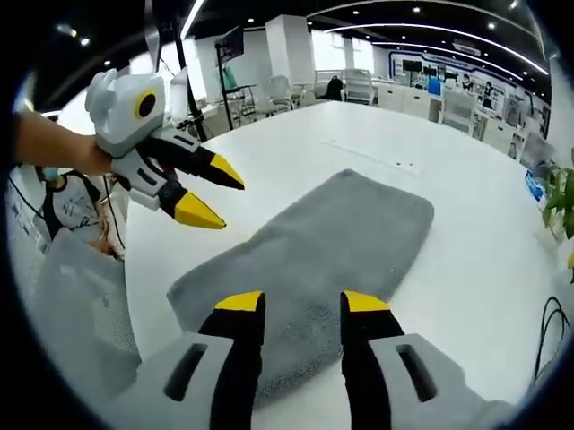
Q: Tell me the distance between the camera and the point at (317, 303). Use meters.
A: 0.176
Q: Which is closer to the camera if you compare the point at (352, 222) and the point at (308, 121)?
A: point at (352, 222)
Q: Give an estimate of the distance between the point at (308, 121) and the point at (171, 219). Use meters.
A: 0.618
